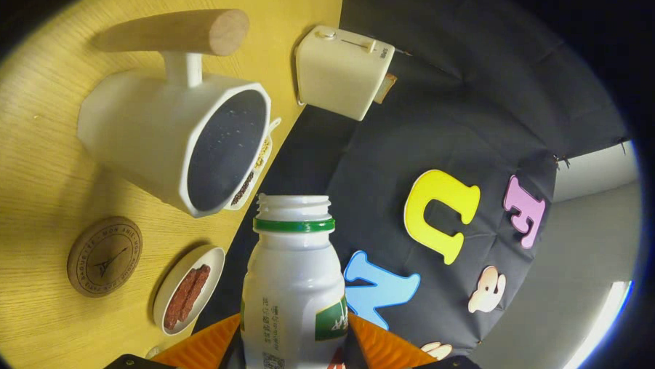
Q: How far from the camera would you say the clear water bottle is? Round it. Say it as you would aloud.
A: Can't see any clear water bottle
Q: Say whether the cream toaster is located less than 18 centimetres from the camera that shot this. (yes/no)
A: No
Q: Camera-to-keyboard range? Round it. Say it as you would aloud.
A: Not in view
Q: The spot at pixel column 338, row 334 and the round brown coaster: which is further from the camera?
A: The round brown coaster
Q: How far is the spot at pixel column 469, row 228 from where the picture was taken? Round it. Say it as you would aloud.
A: Seventy-seven centimetres
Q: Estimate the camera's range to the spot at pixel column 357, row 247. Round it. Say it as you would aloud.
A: Seventy-one centimetres
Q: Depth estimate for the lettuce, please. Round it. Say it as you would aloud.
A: Not visible
